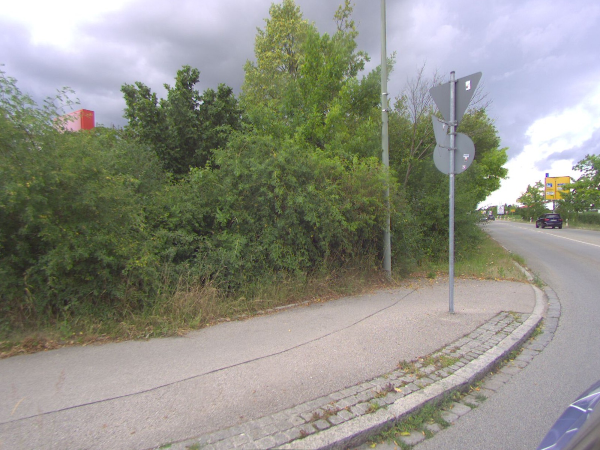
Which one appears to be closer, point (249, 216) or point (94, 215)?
point (94, 215)

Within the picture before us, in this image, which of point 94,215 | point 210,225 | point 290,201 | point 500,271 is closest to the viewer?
point 94,215

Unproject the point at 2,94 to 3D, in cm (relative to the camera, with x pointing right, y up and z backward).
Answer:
(-313, 132, -377)

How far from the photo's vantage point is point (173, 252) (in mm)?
5439

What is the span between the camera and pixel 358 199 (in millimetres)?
7060

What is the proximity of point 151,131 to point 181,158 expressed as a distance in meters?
1.26

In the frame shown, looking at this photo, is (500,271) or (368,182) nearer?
(368,182)

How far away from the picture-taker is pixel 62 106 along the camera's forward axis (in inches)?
165

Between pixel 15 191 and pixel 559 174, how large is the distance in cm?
7350

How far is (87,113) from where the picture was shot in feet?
15.0

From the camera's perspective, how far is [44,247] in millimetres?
4400

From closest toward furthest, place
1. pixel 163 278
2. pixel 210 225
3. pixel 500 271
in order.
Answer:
1. pixel 163 278
2. pixel 210 225
3. pixel 500 271

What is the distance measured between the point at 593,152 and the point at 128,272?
161ft

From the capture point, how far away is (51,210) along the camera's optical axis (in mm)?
4271

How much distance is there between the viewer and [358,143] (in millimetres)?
8417

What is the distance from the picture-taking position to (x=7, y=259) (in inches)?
168

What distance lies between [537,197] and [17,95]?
81.9 m

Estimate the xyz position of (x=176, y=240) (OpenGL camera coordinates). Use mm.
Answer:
(-1878, -235, -5583)

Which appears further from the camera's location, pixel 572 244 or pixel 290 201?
pixel 572 244

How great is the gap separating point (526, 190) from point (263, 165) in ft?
285

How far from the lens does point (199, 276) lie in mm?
5773

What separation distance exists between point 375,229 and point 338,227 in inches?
75.9

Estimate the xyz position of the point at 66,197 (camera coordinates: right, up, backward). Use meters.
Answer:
(-2.68, 0.31, -4.15)
